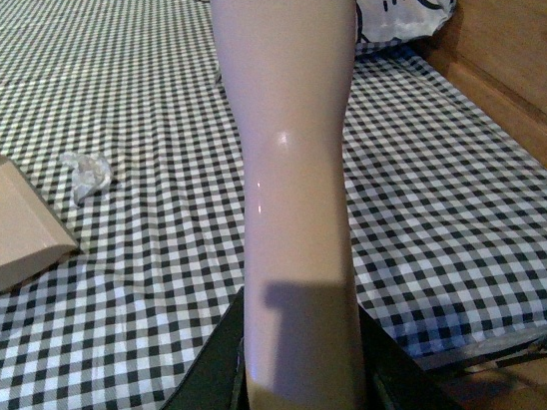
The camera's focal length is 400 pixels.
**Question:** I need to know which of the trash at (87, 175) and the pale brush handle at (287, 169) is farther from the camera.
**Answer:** trash

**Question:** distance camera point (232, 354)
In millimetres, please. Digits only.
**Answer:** 73

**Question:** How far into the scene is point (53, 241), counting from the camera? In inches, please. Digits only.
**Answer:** 18.0

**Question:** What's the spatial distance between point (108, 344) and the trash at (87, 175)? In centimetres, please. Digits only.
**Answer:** 25.0

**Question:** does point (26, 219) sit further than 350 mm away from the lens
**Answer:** yes

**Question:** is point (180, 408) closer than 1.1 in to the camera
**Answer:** no

